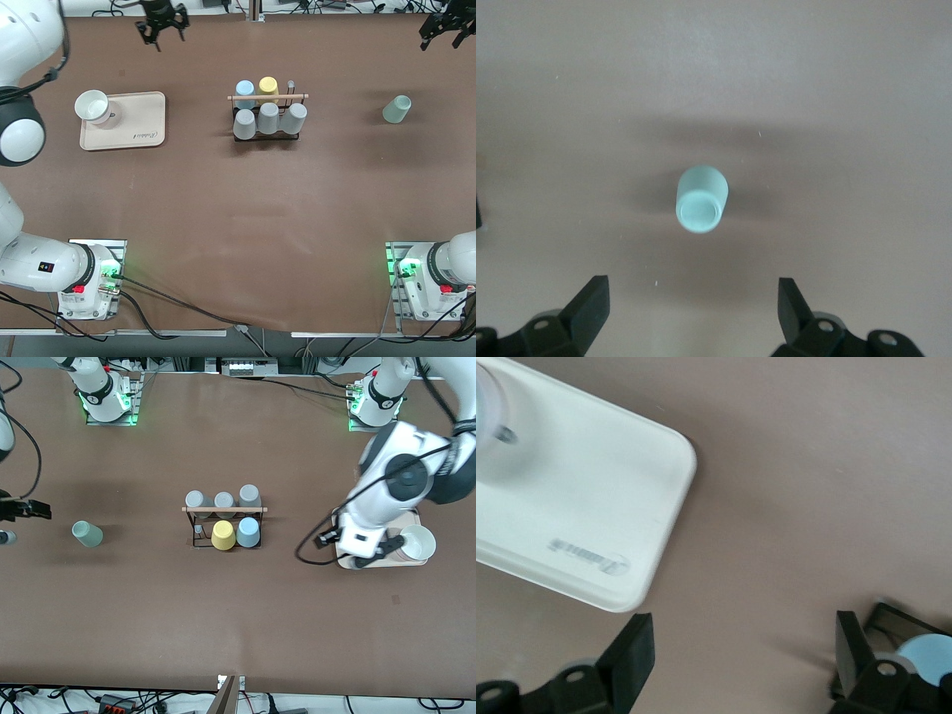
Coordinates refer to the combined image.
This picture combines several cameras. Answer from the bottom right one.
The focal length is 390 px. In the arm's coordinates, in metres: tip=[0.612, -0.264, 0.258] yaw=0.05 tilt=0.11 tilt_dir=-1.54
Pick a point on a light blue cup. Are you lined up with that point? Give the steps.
Light blue cup: pixel (942, 655)
Spot straight below the gripper: (761, 488)
Offset right in the picture ≈ 0.167 m
Offset up in the picture ≈ -0.142 m
Picture right, in the arm's axes = (cos(yaw), sin(yaw)) = (cos(0.05), sin(0.05)) = (0.999, 0.050)
Picture up, in the arm's axes = (-sin(yaw), cos(yaw)) = (-0.050, 0.999)
Move = offset right × picture right + offset up × picture up = 0.167 × (0.999, 0.050) + (-0.142) × (-0.050, 0.999) = (0.174, -0.134) m
Target = tip + move = (0.612, -0.264) + (0.174, -0.134) = (0.786, -0.398) m
Length of the move = √(0.174² + (-0.134)²) = 0.220 m
Lined up (within 0.02 m)? 0.220 ≥ 0.02, so no
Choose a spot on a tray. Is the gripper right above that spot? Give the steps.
Tray: pixel (566, 506)
Spot straight below the gripper: (761, 488)
Offset right in the picture ≈ -0.213 m
Offset up in the picture ≈ -0.014 m
Picture right, in the arm's axes = (cos(yaw), sin(yaw)) = (cos(0.05), sin(0.05)) = (0.999, 0.050)
Picture up, in the arm's axes = (-sin(yaw), cos(yaw)) = (-0.050, 0.999)
Move = offset right × picture right + offset up × picture up = -0.213 × (0.999, 0.050) + (-0.014) × (-0.050, 0.999) = (-0.212, -0.025) m
Target = tip + move = (0.612, -0.264) + (-0.212, -0.025) = (0.400, -0.289) m
Length of the move = √((-0.212)² + (-0.025)²) = 0.213 m
Lined up (within 0.02 m)? 0.213 ≥ 0.02, so no
